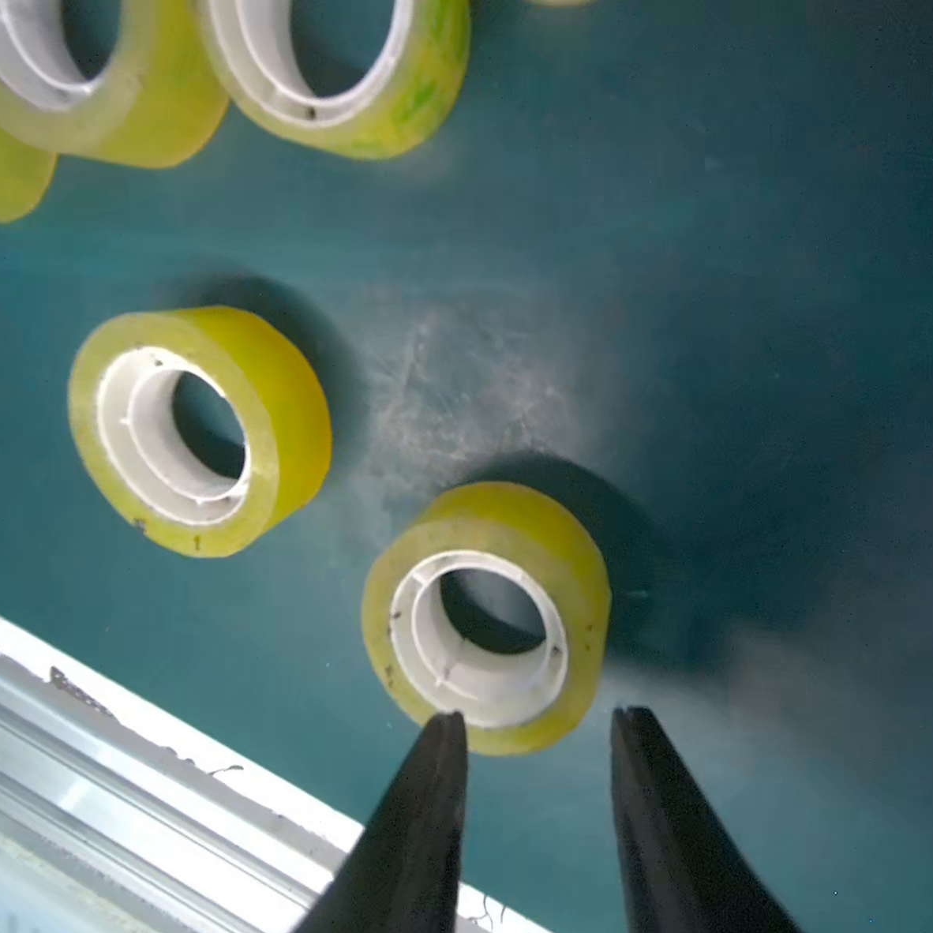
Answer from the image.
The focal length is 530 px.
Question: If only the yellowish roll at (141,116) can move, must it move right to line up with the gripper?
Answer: Yes.

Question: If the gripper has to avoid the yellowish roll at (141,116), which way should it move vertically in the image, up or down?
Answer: Down.

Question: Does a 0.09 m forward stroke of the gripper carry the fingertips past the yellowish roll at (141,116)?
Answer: Yes.

